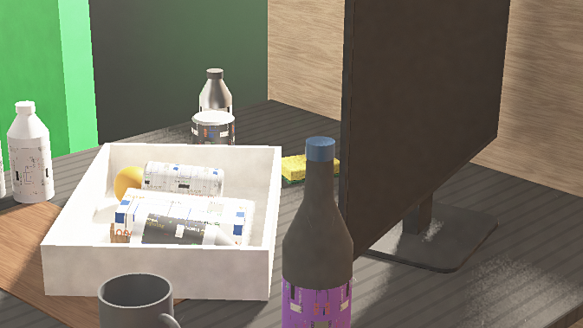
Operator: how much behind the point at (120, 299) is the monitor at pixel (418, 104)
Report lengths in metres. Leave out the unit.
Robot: 0.20
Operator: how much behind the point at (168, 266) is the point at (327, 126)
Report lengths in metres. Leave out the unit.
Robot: 0.70
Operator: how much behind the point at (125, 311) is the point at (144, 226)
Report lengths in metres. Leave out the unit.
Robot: 0.25
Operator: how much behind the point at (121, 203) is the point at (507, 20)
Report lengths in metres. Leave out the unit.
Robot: 0.21
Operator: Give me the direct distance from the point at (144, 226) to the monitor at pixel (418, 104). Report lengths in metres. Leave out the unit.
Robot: 0.41
